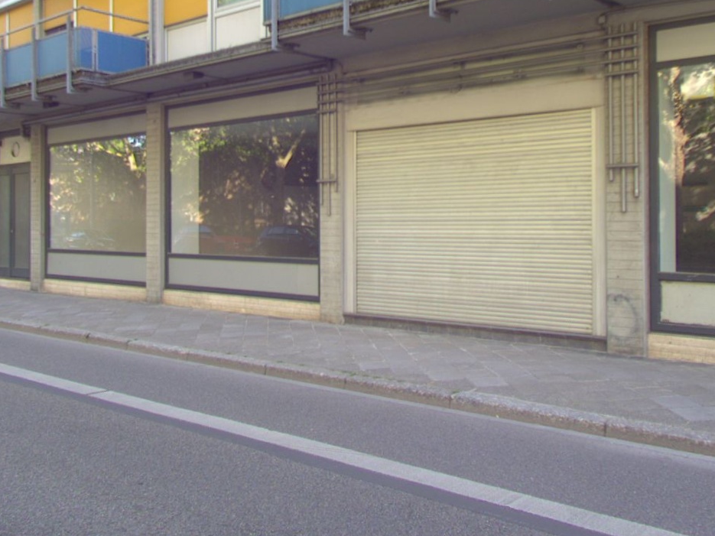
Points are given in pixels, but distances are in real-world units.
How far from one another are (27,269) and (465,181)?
10.7 m

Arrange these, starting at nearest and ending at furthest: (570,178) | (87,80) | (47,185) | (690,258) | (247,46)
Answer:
(690,258) → (570,178) → (247,46) → (87,80) → (47,185)

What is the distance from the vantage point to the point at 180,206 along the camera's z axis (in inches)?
517

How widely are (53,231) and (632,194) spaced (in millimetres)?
11824

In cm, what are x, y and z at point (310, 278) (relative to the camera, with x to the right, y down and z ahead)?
(-69, 14, 1096)

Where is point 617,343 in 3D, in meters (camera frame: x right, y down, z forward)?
(2.69, 0.75, 8.21)

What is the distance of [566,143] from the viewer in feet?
28.0

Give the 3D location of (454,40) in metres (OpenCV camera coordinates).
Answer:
(1.17, -2.68, 9.18)

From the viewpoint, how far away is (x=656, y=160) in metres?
7.96

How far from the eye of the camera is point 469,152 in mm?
9293

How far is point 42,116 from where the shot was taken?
49.4 feet

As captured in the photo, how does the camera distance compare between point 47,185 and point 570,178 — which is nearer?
point 570,178

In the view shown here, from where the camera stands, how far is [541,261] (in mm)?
8809

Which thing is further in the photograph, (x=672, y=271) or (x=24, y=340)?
(x=24, y=340)

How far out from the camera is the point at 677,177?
8417mm

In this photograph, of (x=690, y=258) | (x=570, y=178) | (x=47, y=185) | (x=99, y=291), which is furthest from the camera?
(x=47, y=185)

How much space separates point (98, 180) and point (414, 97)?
9.21 metres

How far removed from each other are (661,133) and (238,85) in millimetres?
6138

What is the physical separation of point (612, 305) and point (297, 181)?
14160 mm

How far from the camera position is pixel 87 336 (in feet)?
33.7

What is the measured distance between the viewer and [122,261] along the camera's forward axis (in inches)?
542

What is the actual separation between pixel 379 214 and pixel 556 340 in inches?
110

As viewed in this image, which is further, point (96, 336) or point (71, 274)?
point (71, 274)
